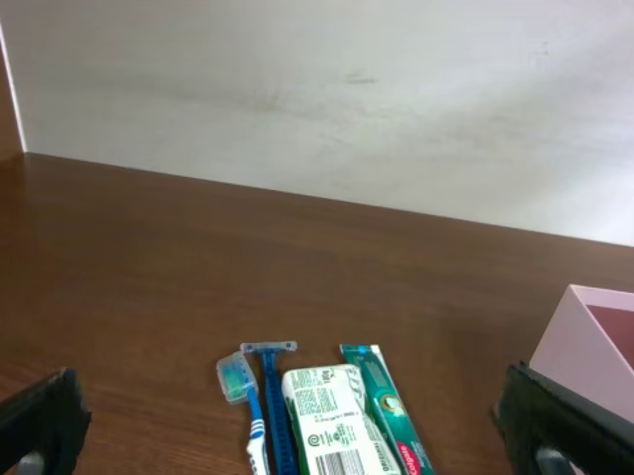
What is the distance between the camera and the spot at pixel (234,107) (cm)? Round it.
60 cm

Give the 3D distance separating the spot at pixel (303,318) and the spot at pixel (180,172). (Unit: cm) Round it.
38 cm

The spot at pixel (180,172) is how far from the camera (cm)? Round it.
66 cm

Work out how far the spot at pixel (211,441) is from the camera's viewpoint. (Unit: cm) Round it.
28 cm

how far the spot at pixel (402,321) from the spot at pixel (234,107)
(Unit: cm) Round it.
38 cm

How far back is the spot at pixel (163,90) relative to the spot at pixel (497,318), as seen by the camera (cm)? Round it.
18 cm

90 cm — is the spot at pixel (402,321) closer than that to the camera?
yep

